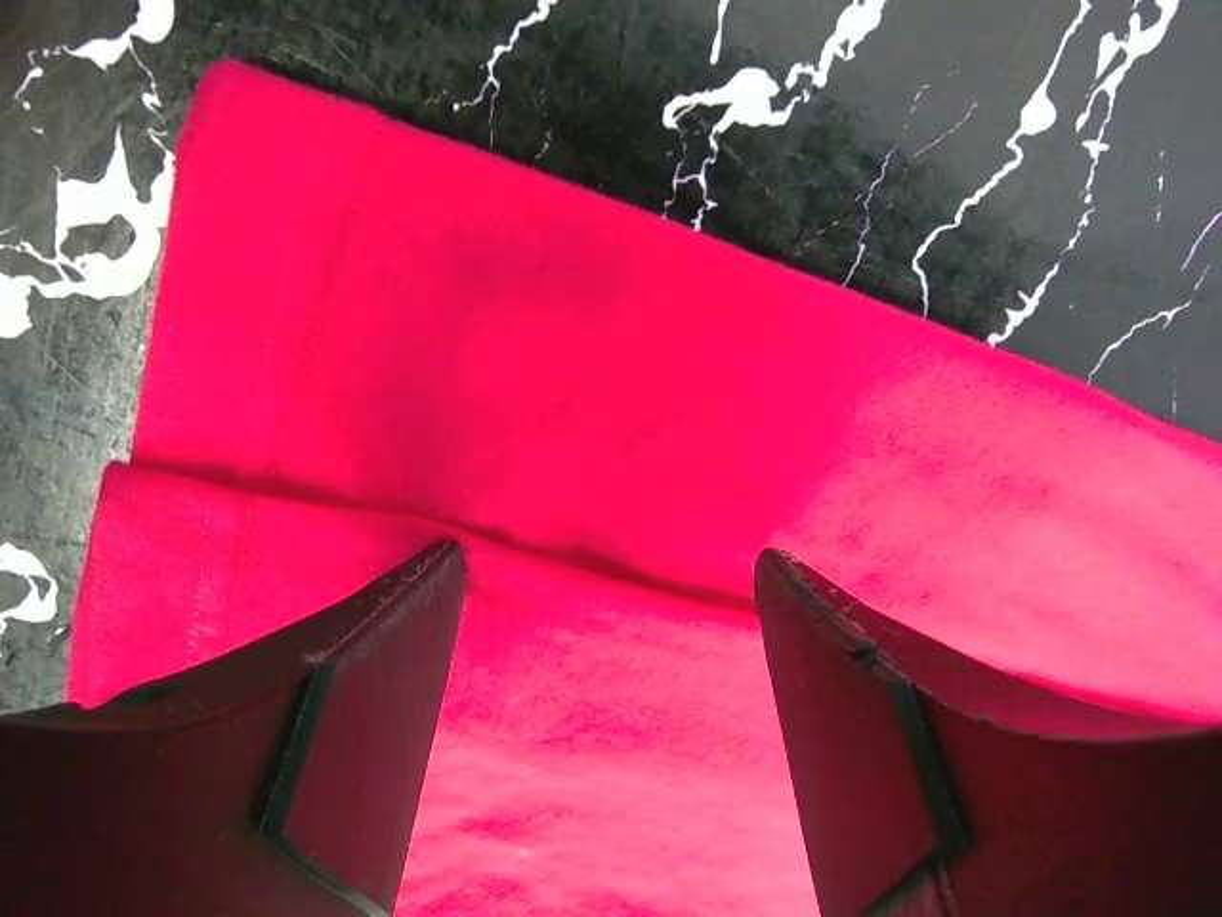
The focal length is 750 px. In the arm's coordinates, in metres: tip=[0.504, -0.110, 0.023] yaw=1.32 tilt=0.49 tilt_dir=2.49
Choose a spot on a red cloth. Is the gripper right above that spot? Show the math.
Red cloth: pixel (417, 339)
Going straight down, the gripper lands at: (599, 549)
Offset right in the picture: about -0.032 m
Offset up in the picture: about 0.045 m
Picture right, in the arm's axes = (cos(yaw), sin(yaw)) = (cos(1.32), sin(1.32)) = (0.248, 0.969)
Picture up, in the arm's axes = (-sin(yaw), cos(yaw)) = (-0.969, 0.248)
Move = offset right * picture right + offset up * picture up = -0.032 * (0.248, 0.969) + 0.045 * (-0.969, 0.248) = (-0.052, -0.020) m
Goal = tip + move = (0.504, -0.110) + (-0.052, -0.020) = (0.452, -0.130) m
Distance to move = sqrt((-0.052)^2 + (-0.020)^2) = 0.056 m
Lined up (within 0.02 m)? 0.056 >= 0.02, so no
